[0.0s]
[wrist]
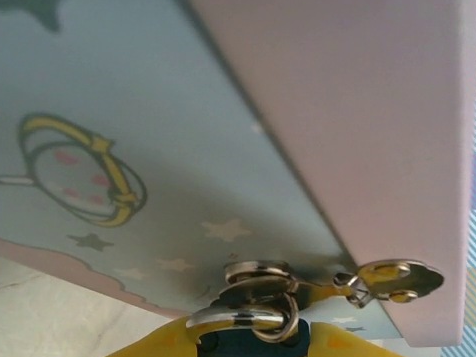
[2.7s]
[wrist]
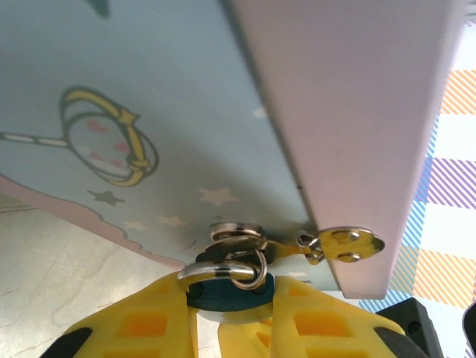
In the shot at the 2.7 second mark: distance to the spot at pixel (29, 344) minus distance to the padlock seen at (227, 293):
2.5 cm
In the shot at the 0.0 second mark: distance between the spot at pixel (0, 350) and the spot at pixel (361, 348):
9.5 cm
